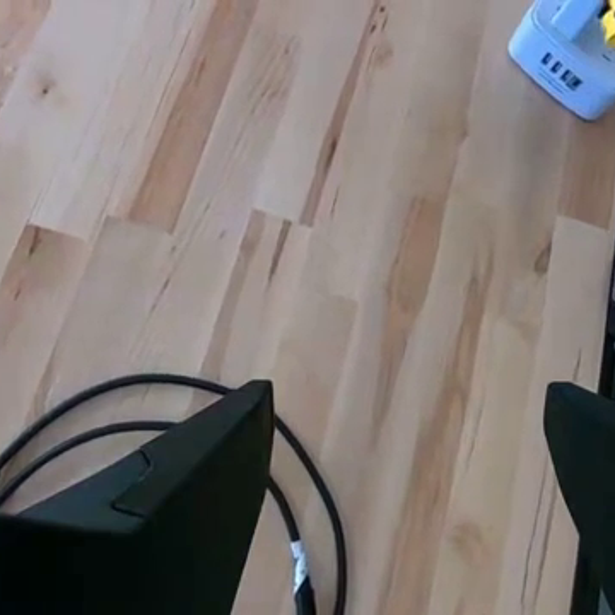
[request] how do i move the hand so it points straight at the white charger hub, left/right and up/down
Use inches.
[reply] right by 6.3, then up by 3.3
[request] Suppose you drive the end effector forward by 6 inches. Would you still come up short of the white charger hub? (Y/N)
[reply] Y.
